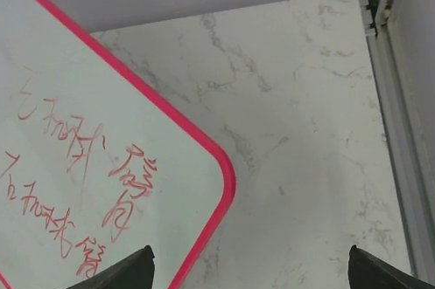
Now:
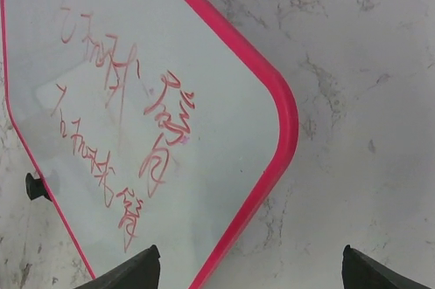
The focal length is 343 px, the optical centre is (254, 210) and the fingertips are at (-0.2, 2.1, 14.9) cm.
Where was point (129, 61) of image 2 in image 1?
[95, 136]
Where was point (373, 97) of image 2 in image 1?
[278, 154]
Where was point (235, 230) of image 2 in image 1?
[190, 260]
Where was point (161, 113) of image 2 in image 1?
[126, 174]
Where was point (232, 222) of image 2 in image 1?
[188, 254]
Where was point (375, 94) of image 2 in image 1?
[279, 152]
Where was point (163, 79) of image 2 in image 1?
[128, 150]
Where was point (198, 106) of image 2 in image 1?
[159, 169]
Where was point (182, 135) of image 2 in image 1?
[145, 190]
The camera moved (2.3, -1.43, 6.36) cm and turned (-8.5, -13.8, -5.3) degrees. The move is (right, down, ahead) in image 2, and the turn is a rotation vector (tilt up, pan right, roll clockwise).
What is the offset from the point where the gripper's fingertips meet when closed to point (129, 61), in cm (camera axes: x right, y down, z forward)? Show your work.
Match in image 1: (95, 136)
Lens distortion: small
Corrected for the turn = (95, 136) rotated by (8.5, 13.8, 5.3) degrees = (191, 78)
Disparity in x = 191 − 129 = 62 px
Pixels from centre = 191 − 254 = -63 px
Depth = (focal length × move right − pixels from centre × move ahead) ÷ disparity = (343 × 2.3 − (-63) × 6.36) ÷ 62 = (788.9 − (-400.68)) ÷ 62 = 1189.58 ÷ 62 = 19.2 cm
Right of the camera = (x − centre x) × depth ÷ focal length = (129 − 254) × 19.2 ÷ 343 = -7.0 cm
Down from the camera = (y − centre y) × depth ÷ focal length = (61 − 210) × 19.2 ÷ 343 = -8.3 cm
Offset = (right, down, depth) − fingertips = (-7.0, -8.3, 19.2) − (-0.2, 2.1, 14.9) = (-6.8, -10.4, 4.3) cm
Between the fingers? no
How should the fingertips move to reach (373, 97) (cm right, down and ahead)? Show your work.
Match in image 1: (278, 154)
Lens distortion: small
Corrected for the turn = (278, 154) rotated by (8.5, 13.8, 5.3) degrees = (375, 102)
Disparity in y = 102 − 97 = 5 px, too small to triangulate
Depth ≈ 29.1 cm
Right of the camera = (x − centre x) × depth ÷ focal length = (373 − 254) × 29.1 ÷ 343 = 10.1 cm
Down from the camera = (y − centre y) × depth ÷ focal length = (97 − 210) × 29.1 ÷ 343 = -9.6 cm
Offset = (right, down, depth) − fingertips = (10.1, -9.6, 29.1) − (-0.2, 2.1, 14.9) = (10.3, -11.7, 14.2) cm
Between the fingers? no
